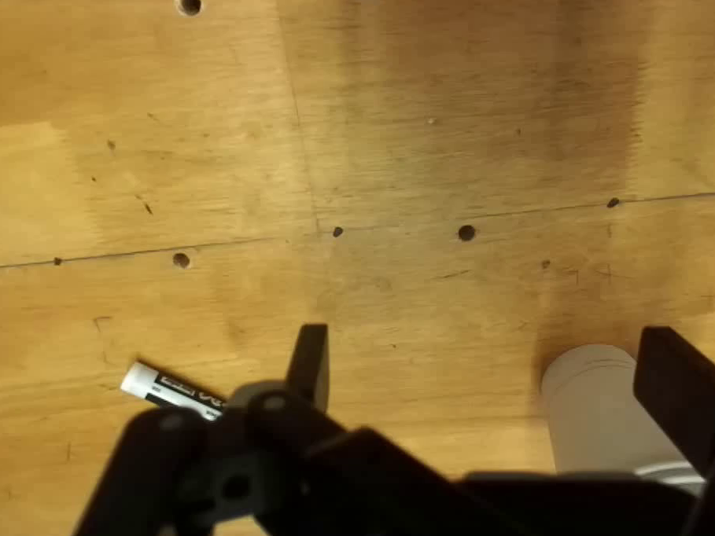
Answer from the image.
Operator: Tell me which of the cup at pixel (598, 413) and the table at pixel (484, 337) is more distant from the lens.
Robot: The table
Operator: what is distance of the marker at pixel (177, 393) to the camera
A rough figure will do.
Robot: 35cm
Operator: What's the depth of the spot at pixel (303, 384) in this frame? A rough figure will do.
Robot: 13cm
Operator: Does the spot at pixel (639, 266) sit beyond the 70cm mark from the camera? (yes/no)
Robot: No
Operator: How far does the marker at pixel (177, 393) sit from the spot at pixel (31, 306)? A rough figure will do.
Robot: 10cm
